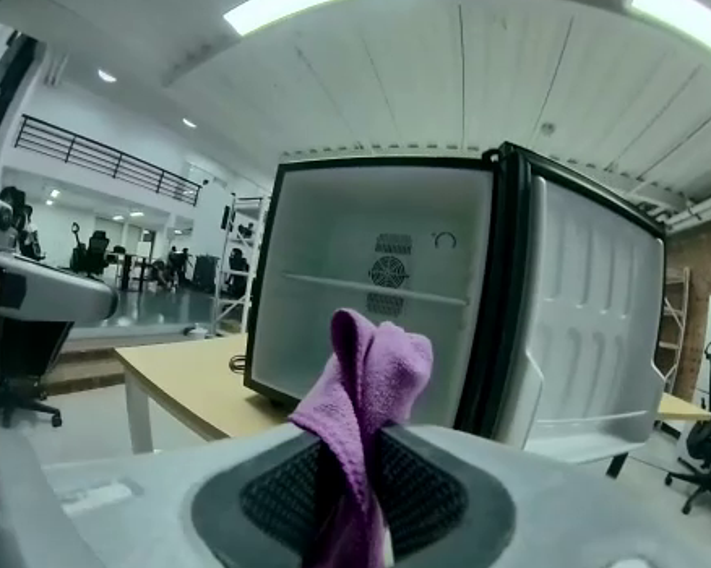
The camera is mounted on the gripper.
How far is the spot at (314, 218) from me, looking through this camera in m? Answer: 0.568 m.
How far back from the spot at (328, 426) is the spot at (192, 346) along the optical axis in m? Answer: 0.620 m.
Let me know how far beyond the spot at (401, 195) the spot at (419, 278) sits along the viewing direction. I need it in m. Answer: 0.084 m.
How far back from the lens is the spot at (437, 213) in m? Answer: 0.513 m.
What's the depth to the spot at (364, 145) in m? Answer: 2.961 m.
